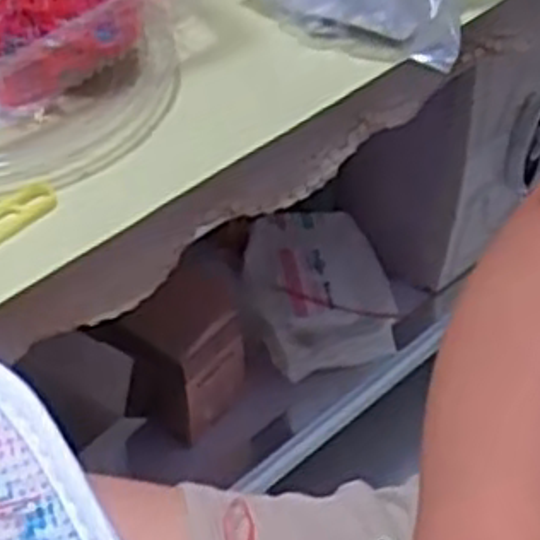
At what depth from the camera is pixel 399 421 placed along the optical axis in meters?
1.100

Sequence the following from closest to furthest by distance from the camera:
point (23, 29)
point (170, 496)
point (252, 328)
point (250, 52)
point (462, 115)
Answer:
point (170, 496) → point (23, 29) → point (250, 52) → point (462, 115) → point (252, 328)

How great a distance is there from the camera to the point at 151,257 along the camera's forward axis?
58.9cm

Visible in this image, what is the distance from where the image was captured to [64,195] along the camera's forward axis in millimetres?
575

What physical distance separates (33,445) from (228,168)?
408 millimetres

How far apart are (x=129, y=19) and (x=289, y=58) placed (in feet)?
0.366

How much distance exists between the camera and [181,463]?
2.872ft

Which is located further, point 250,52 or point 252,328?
point 252,328

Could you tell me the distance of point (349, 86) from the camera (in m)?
0.648

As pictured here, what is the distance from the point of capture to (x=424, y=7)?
66.3cm

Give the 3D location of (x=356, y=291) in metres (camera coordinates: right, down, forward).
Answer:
(0.078, 0.019, 0.966)

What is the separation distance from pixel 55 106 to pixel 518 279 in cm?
32.9

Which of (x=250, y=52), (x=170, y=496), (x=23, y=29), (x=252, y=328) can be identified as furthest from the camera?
(x=252, y=328)

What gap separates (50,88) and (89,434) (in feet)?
0.812

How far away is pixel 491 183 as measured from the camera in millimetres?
924

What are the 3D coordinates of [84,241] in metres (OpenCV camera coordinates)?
(-0.096, -0.015, 0.545)

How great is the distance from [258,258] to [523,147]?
0.253 meters

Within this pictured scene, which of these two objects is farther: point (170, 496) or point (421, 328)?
point (421, 328)

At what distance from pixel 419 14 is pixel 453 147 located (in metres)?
0.207

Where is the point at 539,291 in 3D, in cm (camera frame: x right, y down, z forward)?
(9.7, 0.8, 38.6)

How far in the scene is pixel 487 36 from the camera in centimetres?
73.1

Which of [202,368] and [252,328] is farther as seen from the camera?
[252,328]

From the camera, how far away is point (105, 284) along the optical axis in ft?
1.875
